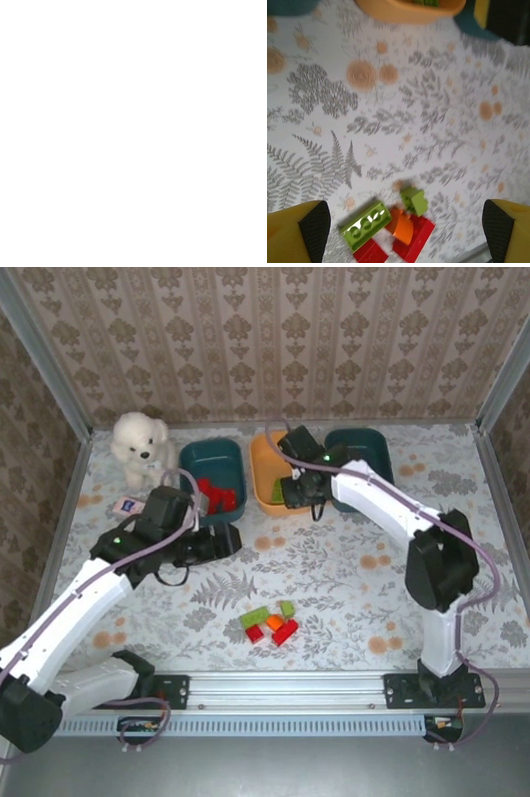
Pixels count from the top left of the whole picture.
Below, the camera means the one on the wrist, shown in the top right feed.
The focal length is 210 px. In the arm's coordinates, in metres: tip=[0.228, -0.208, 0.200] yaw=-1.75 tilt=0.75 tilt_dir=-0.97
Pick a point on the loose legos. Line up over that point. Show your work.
Loose legos: pixel (405, 241)
Where the gripper would land: (317, 168)
Offset right in the image: about 0.105 m
Offset up in the image: about -0.101 m
Image right, in the arm's axes = (cos(yaw), sin(yaw)) = (cos(-1.75), sin(-1.75)) = (-0.178, -0.984)
Image up, in the arm's axes = (-sin(yaw), cos(yaw)) = (0.984, -0.178)
Move = offset right * image right + offset up * image up = 0.105 * (-0.178, -0.984) + (-0.101) * (0.984, -0.178) = (-0.118, -0.085) m
Goal = tip + move = (0.228, -0.208) + (-0.118, -0.085) = (0.110, -0.293) m
Length of the move = sqrt((-0.118)^2 + (-0.085)^2) = 0.145 m
Already lined up (within 0.02 m)? 0.145 >= 0.02, so no
